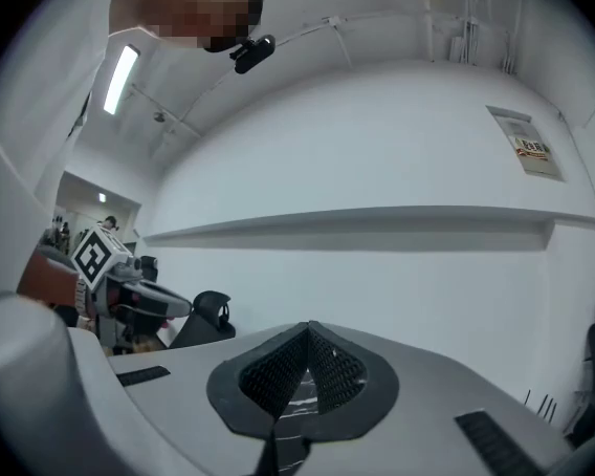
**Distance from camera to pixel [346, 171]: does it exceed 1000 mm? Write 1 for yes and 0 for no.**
0

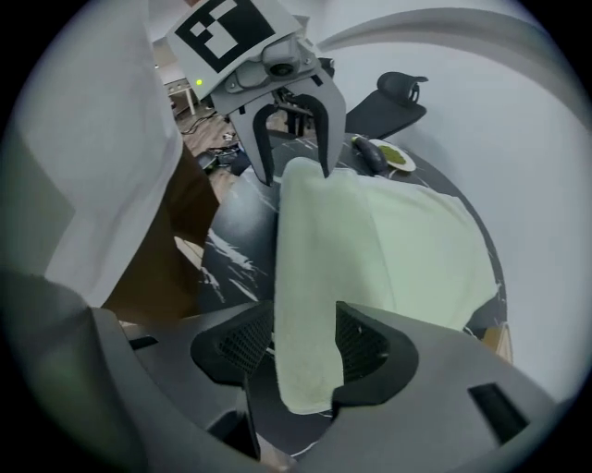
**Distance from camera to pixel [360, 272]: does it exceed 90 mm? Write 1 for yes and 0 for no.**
1

